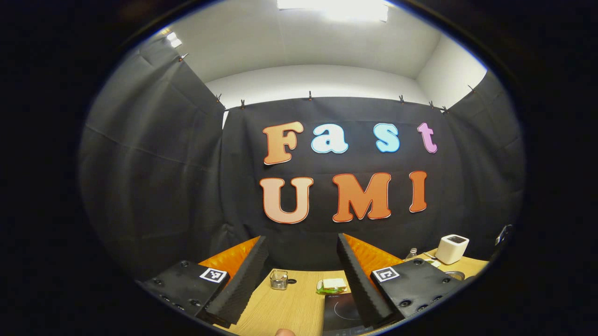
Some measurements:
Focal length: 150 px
Q: Give me the depth of the surface at column 361, row 189. In cm, please.
A: 75.3
Q: Checking: how far is the surface at column 268, row 104 from my camera right now? In cm, please.
A: 96.4
Q: Compare the depth of the surface at column 320, row 122 and the surface at column 191, row 187; which is closer to the camera?
A: surface at column 191, row 187
Q: dist the surface at column 234, row 79 to the surface at column 200, row 241? In cm, please.
A: 217.2
Q: how far the surface at column 191, row 187 from the surface at column 268, row 104
In cm, please.
A: 80.0
Q: Identify the one closer to the camera: the surface at column 234, row 79 or the surface at column 233, row 235.
A: surface at column 233, row 235
